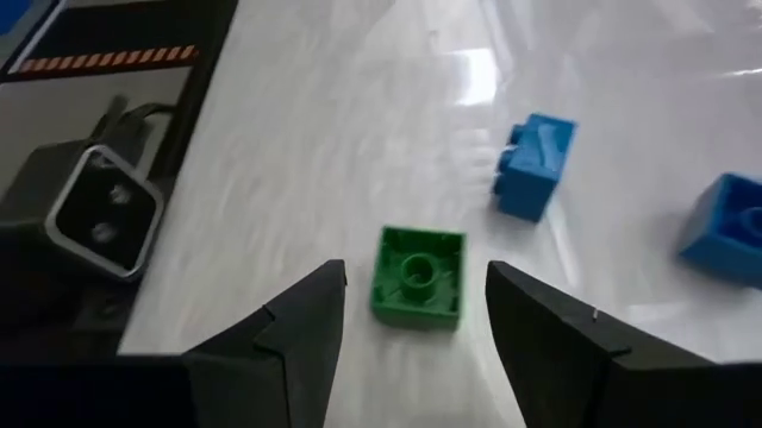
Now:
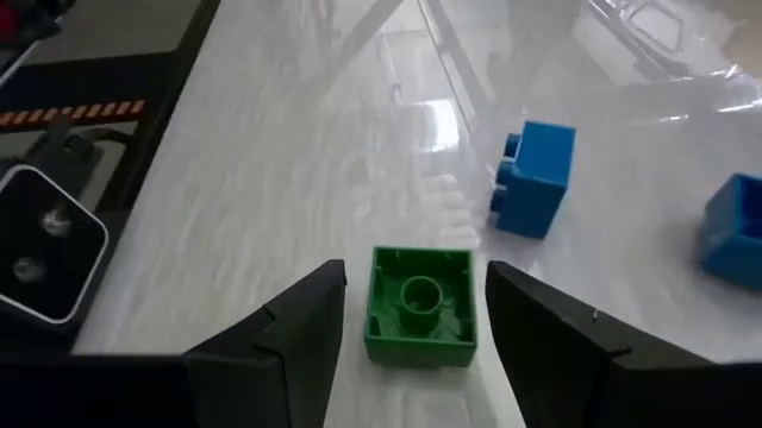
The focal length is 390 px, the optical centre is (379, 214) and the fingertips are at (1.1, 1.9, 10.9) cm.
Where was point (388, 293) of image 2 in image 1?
[393, 263]
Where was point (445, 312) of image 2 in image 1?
[441, 284]
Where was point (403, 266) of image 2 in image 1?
[404, 245]
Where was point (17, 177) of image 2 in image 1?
[90, 159]
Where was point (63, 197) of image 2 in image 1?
[125, 176]
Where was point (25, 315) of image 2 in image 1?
[100, 270]
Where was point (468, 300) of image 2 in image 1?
[458, 277]
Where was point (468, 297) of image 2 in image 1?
[458, 275]
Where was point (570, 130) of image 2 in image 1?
[570, 123]
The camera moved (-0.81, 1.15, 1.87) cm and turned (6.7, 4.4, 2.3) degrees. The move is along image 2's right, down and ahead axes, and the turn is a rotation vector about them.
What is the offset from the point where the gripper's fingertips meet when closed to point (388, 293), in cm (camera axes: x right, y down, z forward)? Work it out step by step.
In image 1: (393, 263)
Lens distortion: small
Without the rotation = (393, 263) rotated by (-6.7, -4.4, -2.3) degrees = (366, 310)
Shift in x = 366 - 388 = -22 px
Pixels from centre = 366 - 379 = -13 px
Depth = (focal length * move right - pixels from centre * move ahead) / shift = (390 * (-0.81) - (-13) * 1.87) / (-22) = (-315.9 - (-24.31)) / (-22) = -291.59 / (-22) = 13.3 cm
Right of the camera = (x - centre x) * depth / focal length = (388 - 379) * 13.3 / 390 = 0.3 cm
Down from the camera = (y - centre y) * depth / focal length = (293 - 214) * 13.3 / 390 = 2.7 cm
Offset = (right, down, depth) - fingertips = (0.3, 2.7, 13.3) - (1.1, 1.9, 10.9) = (-0.8, 0.8, 2.4) cm
Between the fingers? no
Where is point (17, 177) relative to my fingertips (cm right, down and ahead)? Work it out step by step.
In image 1: (90, 159)
Lens distortion: small
Without the rotation = (90, 159) rotated by (-6.7, -4.4, -2.3) degrees = (42, 216)
Shift in y = 216 - 177 = 39 px
Pixels from centre = 216 - 214 = 2 px
Depth = (focal length * move down - pixels from centre * move ahead) / shift = (390 * 1.15 - 2 * 1.87) / 39 = (448.5 - 3.74) / 39 = 444.76 / 39 = 11.4 cm
Right of the camera = (x - centre x) * depth / focal length = (17 - 379) * 11.4 / 390 = -10.6 cm
Down from the camera = (y - centre y) * depth / focal length = (177 - 214) * 11.4 / 390 = -1.1 cm
Offset = (right, down, depth) - fingertips = (-10.6, -1.1, 11.4) - (1.1, 1.9, 10.9) = (-11.7, -3.0, 0.5) cm
Between the fingers? no
